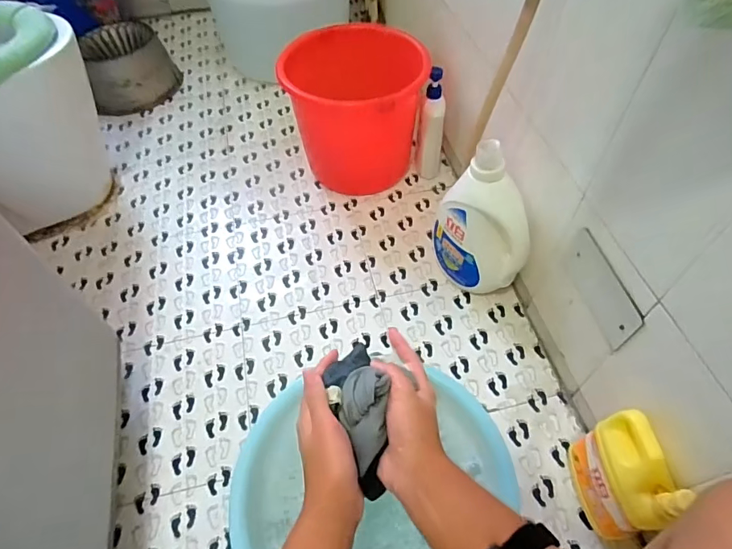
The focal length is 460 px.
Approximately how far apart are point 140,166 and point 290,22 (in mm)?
660

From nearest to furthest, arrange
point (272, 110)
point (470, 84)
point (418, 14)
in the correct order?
point (470, 84) → point (418, 14) → point (272, 110)

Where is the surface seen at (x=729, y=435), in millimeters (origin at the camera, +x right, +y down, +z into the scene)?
(427, 188, 526)

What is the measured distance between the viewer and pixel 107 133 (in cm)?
138.7

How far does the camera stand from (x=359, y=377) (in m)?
0.437

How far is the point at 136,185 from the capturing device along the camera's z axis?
125.5 centimetres

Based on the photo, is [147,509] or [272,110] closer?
[147,509]

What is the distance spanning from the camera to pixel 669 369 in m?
0.596

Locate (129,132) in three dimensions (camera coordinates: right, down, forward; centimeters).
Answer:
(-71.0, -42.7, 139.0)

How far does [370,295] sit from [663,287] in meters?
0.581

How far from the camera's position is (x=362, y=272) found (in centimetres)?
106.3

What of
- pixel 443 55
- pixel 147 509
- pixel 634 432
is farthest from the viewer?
pixel 443 55

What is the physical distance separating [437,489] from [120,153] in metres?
1.330

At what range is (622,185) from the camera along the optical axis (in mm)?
611

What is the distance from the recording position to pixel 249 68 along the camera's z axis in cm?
154.9

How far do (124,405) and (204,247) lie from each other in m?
0.396

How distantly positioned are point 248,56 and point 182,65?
24.7 centimetres

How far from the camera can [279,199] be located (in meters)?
1.204

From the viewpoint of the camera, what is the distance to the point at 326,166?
3.856 feet

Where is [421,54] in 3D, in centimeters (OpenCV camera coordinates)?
(12.3, -48.6, 100.5)

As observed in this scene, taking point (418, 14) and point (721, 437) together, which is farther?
point (418, 14)

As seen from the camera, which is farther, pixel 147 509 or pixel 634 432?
pixel 147 509

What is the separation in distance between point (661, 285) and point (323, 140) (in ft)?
2.623
